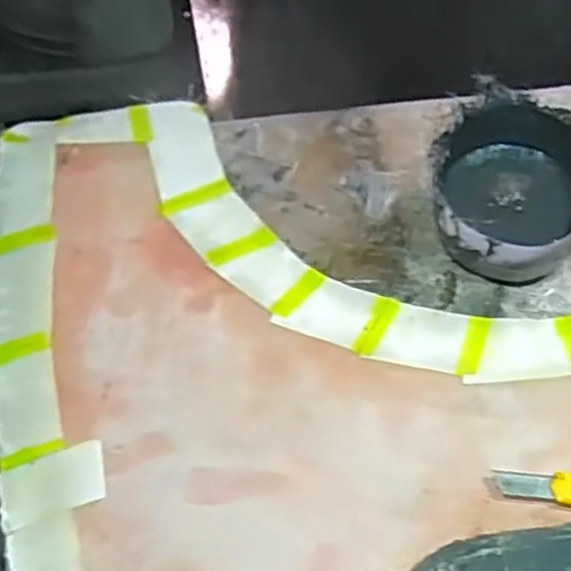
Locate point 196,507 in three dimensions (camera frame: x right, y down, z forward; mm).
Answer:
(-62, 162, 548)

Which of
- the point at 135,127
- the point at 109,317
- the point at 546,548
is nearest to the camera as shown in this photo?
the point at 546,548

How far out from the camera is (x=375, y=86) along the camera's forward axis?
5.210 ft

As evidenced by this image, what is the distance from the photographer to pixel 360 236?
0.880 metres

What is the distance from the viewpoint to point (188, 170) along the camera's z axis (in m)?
0.734

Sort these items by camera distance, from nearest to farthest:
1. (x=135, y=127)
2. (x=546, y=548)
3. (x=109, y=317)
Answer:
1. (x=546, y=548)
2. (x=109, y=317)
3. (x=135, y=127)

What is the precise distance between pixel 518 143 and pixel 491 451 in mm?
414

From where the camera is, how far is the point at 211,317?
642 millimetres

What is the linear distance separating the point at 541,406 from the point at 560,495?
0.078m

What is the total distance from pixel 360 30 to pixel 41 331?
1.081 meters

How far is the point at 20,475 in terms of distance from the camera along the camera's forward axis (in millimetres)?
592

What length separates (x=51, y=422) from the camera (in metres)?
0.621

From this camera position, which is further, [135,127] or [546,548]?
[135,127]

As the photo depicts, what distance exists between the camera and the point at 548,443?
1.741 feet

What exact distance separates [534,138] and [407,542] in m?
0.491

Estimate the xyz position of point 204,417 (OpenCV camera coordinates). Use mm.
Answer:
(-59, 103, 588)

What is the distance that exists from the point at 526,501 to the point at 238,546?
0.209 metres

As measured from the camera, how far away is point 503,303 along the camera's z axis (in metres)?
0.808

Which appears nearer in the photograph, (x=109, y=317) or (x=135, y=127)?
(x=109, y=317)

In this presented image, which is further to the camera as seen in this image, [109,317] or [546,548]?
[109,317]

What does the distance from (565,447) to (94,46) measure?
152.5 cm

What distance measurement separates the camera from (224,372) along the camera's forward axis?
60.9 centimetres

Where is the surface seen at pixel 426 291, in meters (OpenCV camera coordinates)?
(0.160, 0.008, 0.841)
